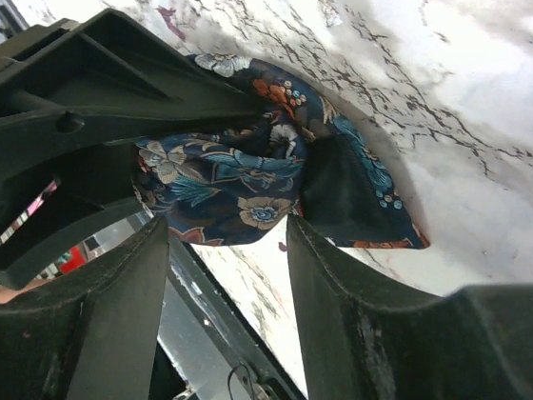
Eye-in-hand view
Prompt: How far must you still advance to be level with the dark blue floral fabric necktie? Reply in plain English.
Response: The fingertips would draw even with the dark blue floral fabric necktie after a forward move of 0.012 m.

